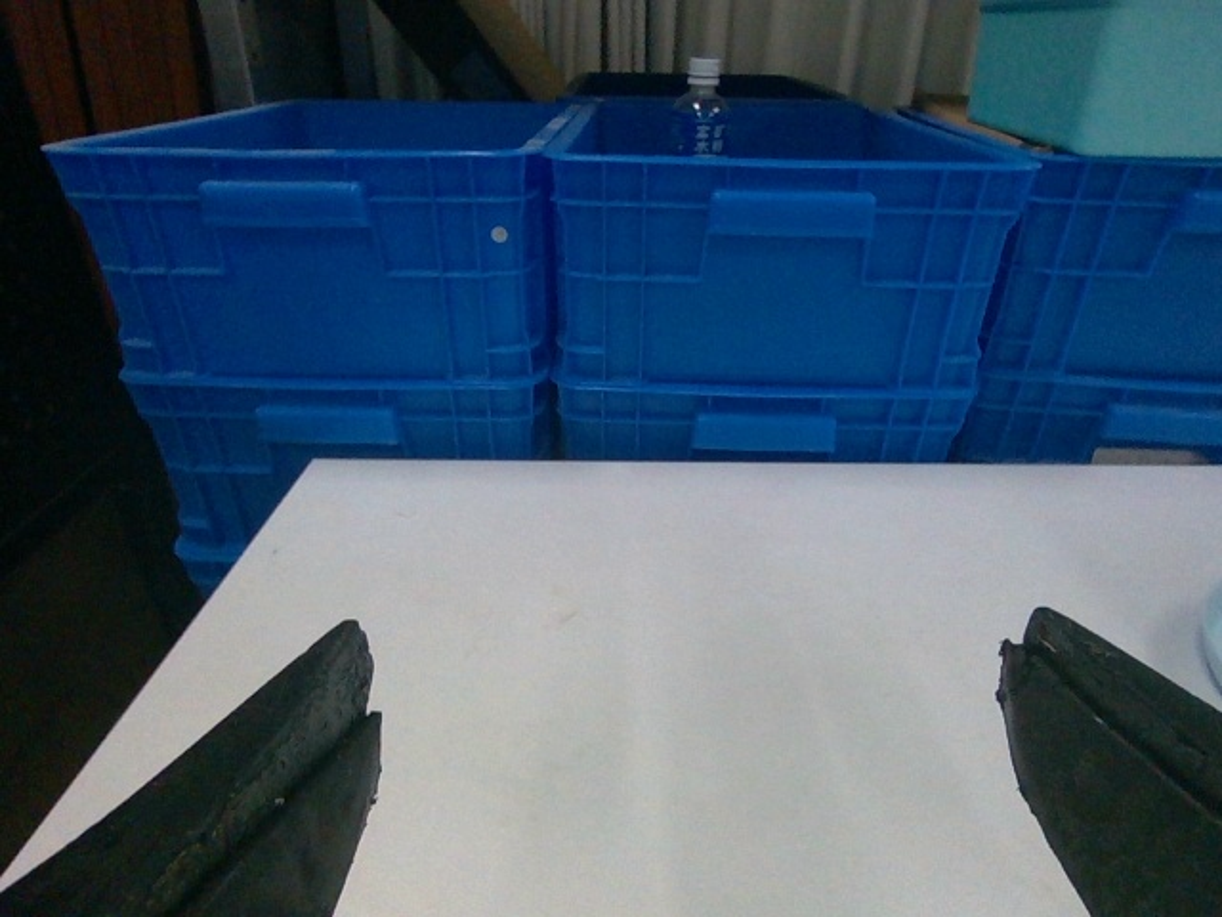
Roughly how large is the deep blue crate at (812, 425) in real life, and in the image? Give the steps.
Physical size ≈ 30.0 cm
Edges: (559, 419), (958, 430)
Apparent size = √((958 − 559)² + (430 − 419)²) = 399 px
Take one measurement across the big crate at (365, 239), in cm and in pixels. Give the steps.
Physical size ≈ 30.2 cm
Edges: (91, 236), (549, 242)
Apparent size = √((549 − 91)² + (242 − 236)²) = 458 px
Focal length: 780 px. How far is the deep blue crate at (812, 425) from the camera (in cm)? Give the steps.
Depth = focal length × physical size / apparent size = 780 × 30.0 / 399 = 58.6 cm
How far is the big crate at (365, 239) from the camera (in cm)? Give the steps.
Depth = focal length × physical size / apparent size = 780 × 30.2 / 458 = 51.4 cm
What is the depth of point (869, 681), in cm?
38.9
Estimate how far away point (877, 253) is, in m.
0.512
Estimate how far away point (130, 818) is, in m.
0.070
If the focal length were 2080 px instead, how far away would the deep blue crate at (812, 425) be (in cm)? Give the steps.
Depth = focal length × physical size / apparent size = 2080 × 30.0 / 399 = 156.4 cm
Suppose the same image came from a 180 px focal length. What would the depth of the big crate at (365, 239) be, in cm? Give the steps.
Depth = focal length × physical size / apparent size = 180 × 30.2 / 458 = 11.9 cm
